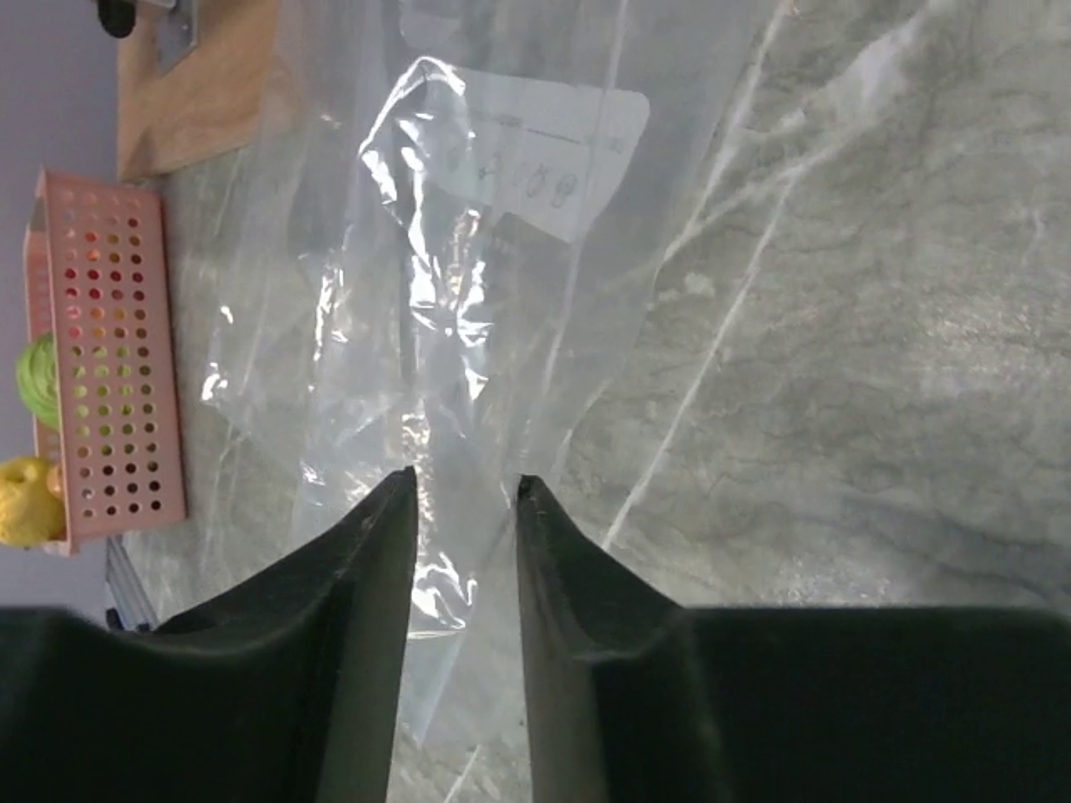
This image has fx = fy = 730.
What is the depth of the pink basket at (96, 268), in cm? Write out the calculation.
Actual span ≈ 26.8 cm
Edges: (86, 178), (114, 533)
Apparent span = sqrt((114 - 86)^2 + (533 - 178)^2) = 356 px
Depth = focal length * actual span / apparent span = 730 * 26.8 / 356 = 55.0 cm
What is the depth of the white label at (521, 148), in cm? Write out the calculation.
Actual span ≈ 4.2 cm
Edges: (496, 210), (549, 82)
Apparent span = sqrt((549 - 496)^2 + (210 - 82)^2) = 139 px
Depth = focal length * actual span / apparent span = 730 * 4.2 / 139 = 22.1 cm
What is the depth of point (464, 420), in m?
0.256
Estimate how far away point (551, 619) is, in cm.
7.9
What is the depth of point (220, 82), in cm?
41.8
